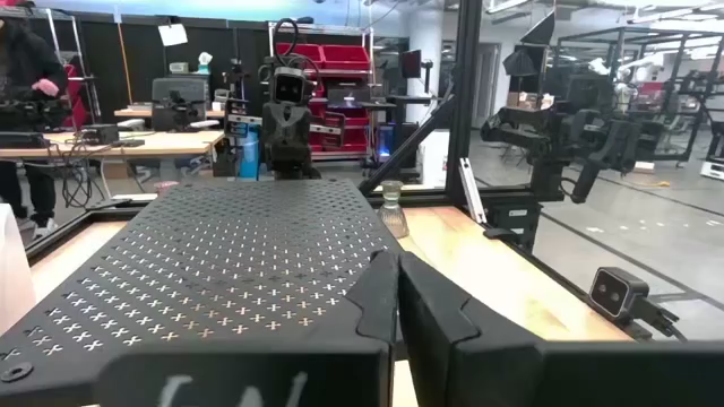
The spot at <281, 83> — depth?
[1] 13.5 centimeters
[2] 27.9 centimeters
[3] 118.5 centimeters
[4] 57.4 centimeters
4
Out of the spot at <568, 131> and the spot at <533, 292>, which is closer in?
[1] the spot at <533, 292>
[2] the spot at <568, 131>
1
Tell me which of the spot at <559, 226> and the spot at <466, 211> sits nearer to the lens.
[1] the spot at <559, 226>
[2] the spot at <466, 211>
2
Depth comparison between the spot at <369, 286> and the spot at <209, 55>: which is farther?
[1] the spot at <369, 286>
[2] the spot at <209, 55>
2
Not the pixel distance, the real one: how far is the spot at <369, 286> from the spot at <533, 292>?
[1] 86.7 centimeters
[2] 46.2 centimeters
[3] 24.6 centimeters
2
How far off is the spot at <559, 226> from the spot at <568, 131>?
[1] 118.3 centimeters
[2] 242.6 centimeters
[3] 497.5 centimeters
2
